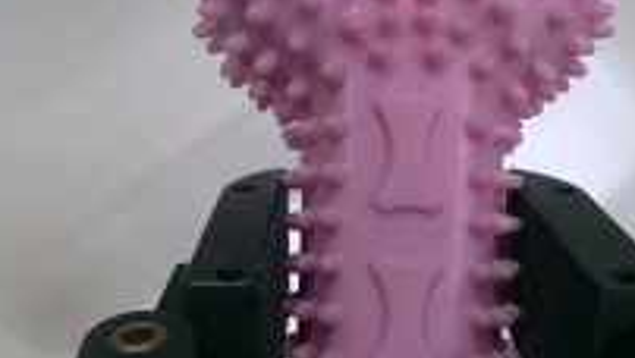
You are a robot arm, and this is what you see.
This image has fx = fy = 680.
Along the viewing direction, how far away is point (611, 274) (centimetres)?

Looks like 7 cm.

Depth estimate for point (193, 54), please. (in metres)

Approximately 0.22 m.

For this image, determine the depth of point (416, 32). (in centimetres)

I'd say 8 cm.

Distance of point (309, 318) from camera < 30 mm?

No

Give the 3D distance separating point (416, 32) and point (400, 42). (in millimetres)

About 2 mm.

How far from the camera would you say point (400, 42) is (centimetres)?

8 cm or so.

